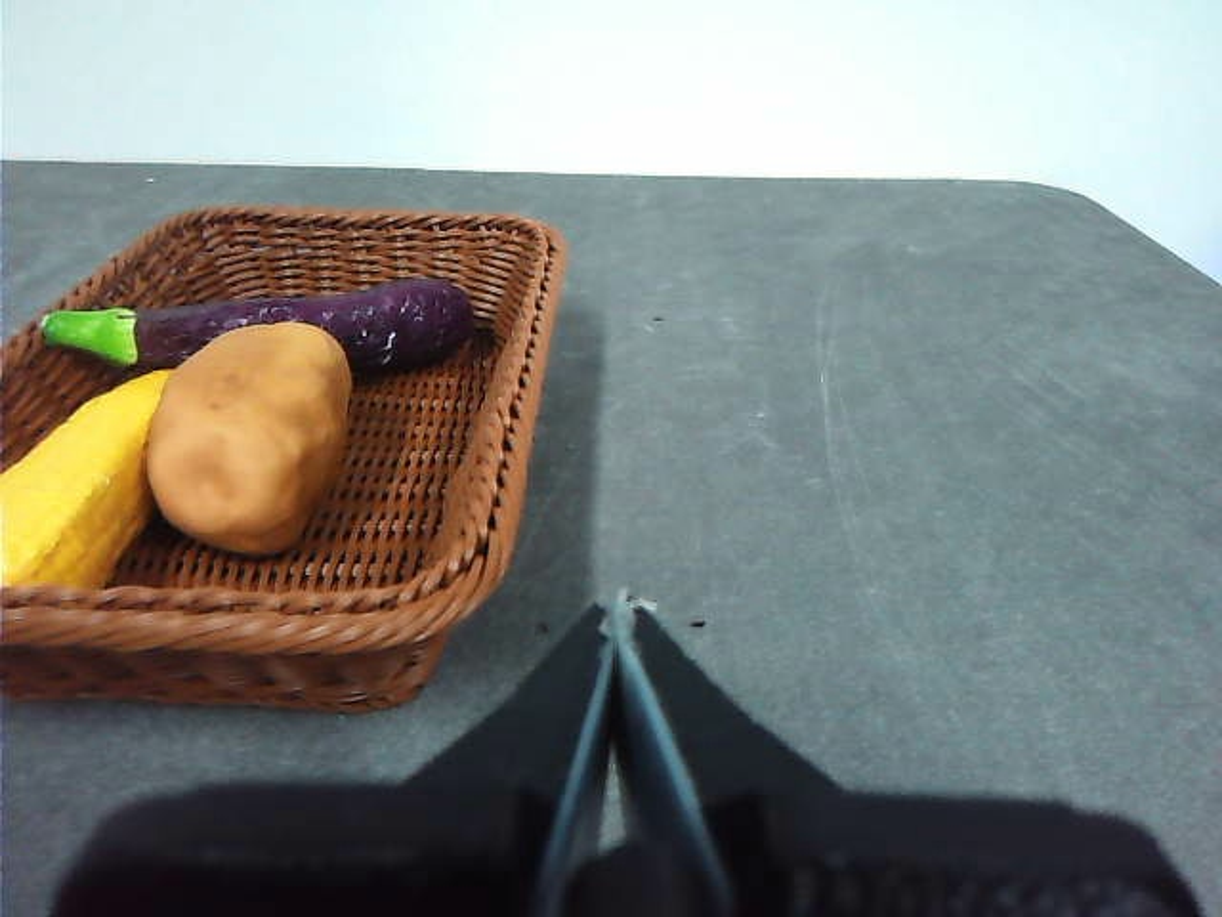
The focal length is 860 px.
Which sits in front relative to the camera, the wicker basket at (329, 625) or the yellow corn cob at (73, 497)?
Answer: wicker basket
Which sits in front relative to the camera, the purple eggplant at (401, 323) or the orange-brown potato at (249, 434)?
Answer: orange-brown potato
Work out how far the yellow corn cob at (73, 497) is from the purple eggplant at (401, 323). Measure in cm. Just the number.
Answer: 15.3
